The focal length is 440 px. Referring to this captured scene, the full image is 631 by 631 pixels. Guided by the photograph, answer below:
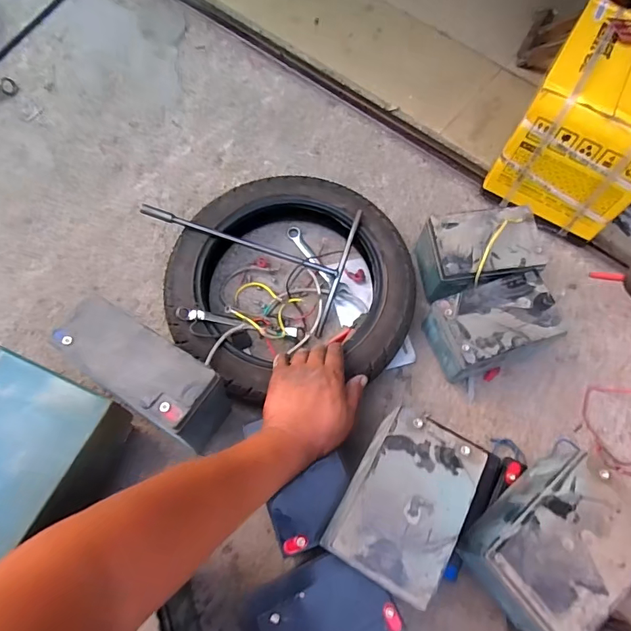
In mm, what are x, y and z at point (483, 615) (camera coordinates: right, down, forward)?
(204, 364, 536)

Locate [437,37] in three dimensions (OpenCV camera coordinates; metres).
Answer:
(0.270, -0.615, 0.975)

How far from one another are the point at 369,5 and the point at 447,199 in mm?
558

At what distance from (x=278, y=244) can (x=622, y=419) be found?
22.38 inches

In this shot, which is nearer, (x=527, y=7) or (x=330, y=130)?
(x=330, y=130)

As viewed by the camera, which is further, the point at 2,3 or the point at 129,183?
the point at 2,3

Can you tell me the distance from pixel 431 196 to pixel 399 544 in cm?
56.6

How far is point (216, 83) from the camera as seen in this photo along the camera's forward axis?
33.55 inches

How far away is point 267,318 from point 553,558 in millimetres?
445

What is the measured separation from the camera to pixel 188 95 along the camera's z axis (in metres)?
0.84

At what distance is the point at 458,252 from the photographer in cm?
60.8

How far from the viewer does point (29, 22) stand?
0.92 m

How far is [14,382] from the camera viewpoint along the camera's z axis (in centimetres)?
46.4

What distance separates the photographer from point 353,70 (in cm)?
88.2

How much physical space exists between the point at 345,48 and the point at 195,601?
1004 millimetres

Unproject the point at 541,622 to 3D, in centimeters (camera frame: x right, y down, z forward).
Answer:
(19.5, 26.4, 38.0)

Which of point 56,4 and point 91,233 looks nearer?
point 91,233

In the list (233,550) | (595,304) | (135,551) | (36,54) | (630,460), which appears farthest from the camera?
(36,54)

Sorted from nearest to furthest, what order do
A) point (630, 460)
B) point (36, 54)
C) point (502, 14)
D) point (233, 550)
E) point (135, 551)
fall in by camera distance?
point (135, 551) < point (233, 550) < point (630, 460) < point (36, 54) < point (502, 14)

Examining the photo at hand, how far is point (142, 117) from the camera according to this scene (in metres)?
0.82

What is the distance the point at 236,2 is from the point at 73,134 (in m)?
0.47

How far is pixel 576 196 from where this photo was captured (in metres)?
0.65

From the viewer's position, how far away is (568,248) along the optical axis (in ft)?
2.37
